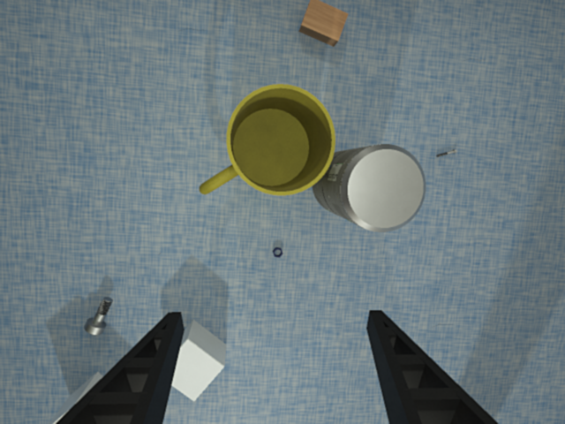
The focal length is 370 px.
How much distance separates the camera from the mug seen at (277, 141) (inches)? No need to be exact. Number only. 15
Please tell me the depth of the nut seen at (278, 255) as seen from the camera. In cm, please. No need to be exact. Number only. 39
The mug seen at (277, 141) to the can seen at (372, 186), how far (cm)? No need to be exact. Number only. 14
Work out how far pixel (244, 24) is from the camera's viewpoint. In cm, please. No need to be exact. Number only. 36
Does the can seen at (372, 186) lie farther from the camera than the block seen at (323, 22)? No
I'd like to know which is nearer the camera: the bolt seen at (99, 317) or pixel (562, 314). bolt seen at (99, 317)
